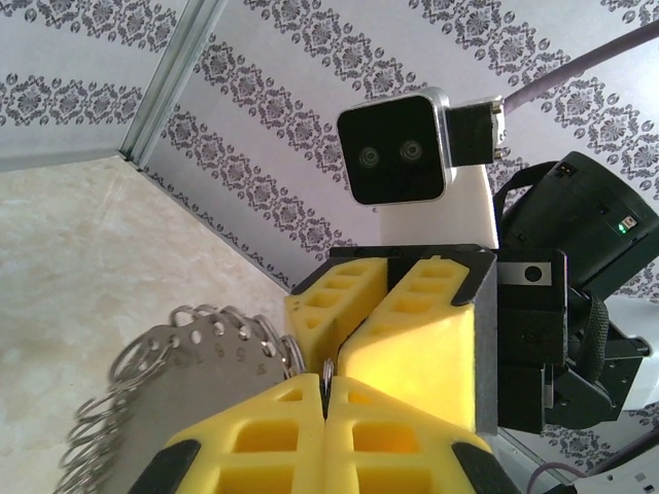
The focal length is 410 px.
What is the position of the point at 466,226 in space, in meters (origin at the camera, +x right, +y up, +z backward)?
(0.061, 0.010, -0.170)

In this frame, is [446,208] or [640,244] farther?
[640,244]

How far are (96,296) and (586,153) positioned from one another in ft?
2.173

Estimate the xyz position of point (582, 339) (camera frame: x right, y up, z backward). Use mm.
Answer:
(141, -48, -218)

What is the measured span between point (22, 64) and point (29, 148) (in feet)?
0.414

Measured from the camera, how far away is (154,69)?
2.166 feet

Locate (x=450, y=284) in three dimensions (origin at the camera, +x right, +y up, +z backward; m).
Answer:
(0.039, -0.010, -0.122)

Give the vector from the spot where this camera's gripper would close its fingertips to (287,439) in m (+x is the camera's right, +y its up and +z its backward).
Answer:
(-0.007, 0.000, 0.020)

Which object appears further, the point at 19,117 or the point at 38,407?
the point at 19,117

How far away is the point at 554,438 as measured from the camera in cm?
71.3

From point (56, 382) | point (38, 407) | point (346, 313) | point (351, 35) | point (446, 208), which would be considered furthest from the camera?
point (351, 35)

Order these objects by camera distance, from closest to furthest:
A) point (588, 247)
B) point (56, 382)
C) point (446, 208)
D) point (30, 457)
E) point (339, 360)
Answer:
point (339, 360) → point (446, 208) → point (588, 247) → point (30, 457) → point (56, 382)

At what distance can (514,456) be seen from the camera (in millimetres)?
687

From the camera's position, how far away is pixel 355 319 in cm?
13.0

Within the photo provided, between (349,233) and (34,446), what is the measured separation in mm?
510

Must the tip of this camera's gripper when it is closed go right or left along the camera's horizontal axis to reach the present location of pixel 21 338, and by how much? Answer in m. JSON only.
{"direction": "left", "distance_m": 0.262}

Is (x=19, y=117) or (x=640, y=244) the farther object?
(x=19, y=117)

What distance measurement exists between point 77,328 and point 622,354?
0.438 m

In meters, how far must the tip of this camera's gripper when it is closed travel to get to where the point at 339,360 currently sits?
0.009

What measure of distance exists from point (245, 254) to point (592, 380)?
0.613m

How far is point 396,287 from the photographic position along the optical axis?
0.127 meters

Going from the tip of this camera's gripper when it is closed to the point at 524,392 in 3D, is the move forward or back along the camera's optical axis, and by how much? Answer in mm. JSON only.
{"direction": "forward", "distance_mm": 54}

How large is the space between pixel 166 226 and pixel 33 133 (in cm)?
20.7

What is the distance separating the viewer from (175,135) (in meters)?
0.724

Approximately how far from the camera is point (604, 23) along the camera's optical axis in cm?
52.3

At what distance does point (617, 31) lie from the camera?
523 millimetres

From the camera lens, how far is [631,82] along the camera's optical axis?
53.5 cm
